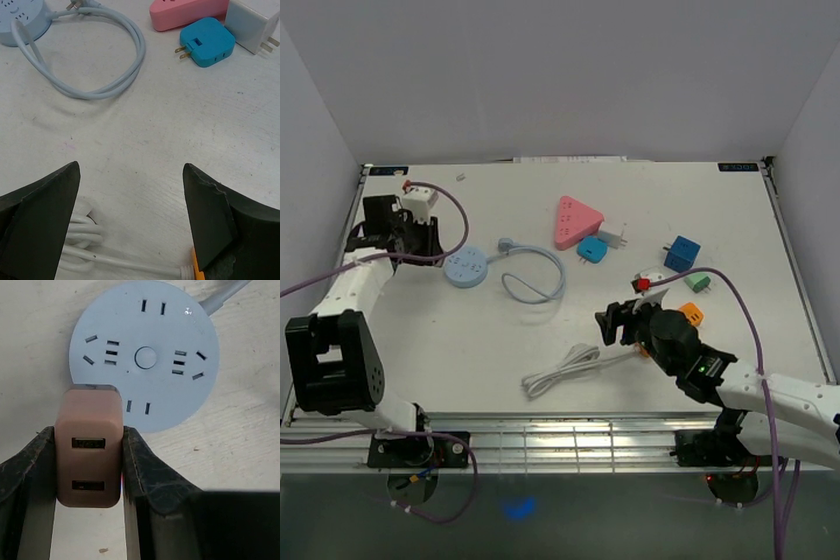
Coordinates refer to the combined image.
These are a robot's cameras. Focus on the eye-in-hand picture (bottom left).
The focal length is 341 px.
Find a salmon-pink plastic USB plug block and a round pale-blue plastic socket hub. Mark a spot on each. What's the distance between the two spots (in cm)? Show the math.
Salmon-pink plastic USB plug block: pixel (89, 459), depth ≈ 12.8 cm
Round pale-blue plastic socket hub: pixel (143, 356), depth ≈ 22.1 cm
Difference in the image plane ≈ 5.9 cm
Depth difference = 22.1 - 12.8 = 9.3 cm
Straight-line distance = sqrt(difference in the image plane^2 + depth difference^2) = sqrt(5.9^2 + 9.3^2) = 11.0 cm
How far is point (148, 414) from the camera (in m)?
0.227
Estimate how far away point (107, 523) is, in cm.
26.2
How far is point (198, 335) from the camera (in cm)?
22.4
